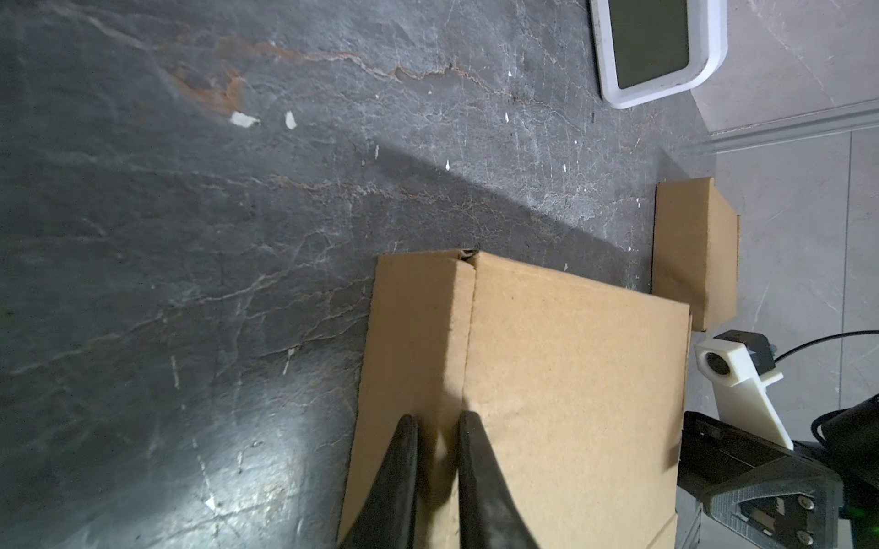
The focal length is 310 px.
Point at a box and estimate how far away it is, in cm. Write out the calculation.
Position in the image: (697, 220)
Edge pixels: (692, 328), (698, 179)
Apparent size = sqrt((698 - 692)**2 + (328 - 179)**2) = 149 px
Real size ~ 15.7 cm
Distance from the camera = focal length * real size / apparent size = 310 * 15.7 / 149 = 32.7 cm
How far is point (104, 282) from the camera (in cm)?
7.9
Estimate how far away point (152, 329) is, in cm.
8.5
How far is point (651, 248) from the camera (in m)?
0.37
